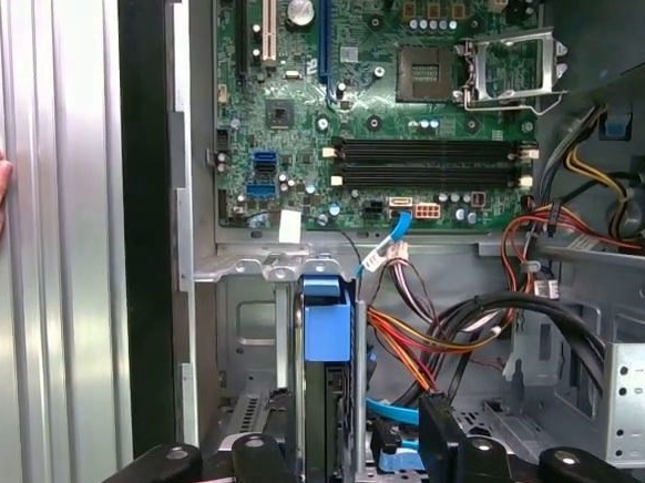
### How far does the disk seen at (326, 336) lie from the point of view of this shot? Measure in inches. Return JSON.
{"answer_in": 7.9}

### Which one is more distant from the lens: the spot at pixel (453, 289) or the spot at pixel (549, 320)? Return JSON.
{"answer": "spot at pixel (453, 289)"}

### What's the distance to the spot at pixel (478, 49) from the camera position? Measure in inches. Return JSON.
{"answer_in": 12.9}

